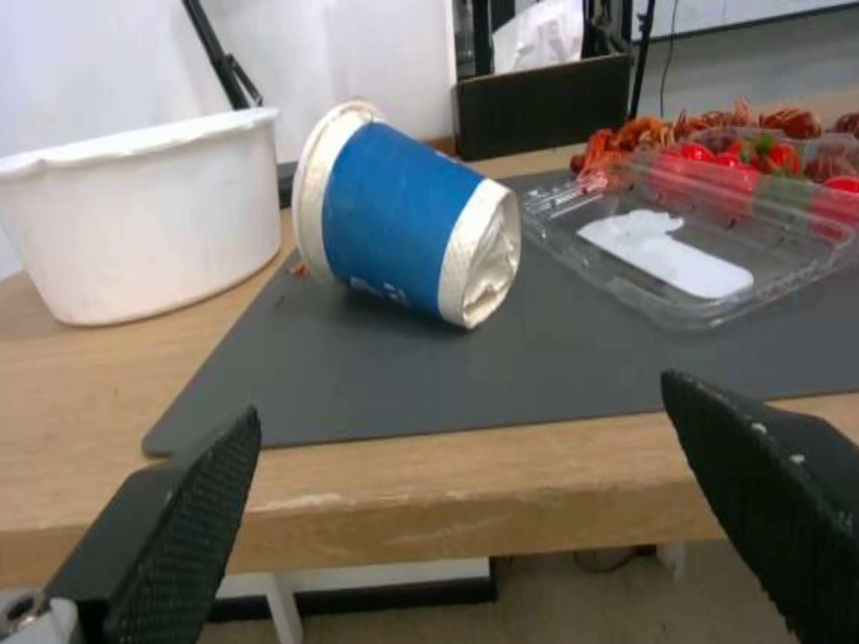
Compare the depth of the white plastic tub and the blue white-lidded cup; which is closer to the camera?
The blue white-lidded cup

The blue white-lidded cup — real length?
~5.2 inches

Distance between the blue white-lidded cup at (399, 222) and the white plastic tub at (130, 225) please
~7.6 inches

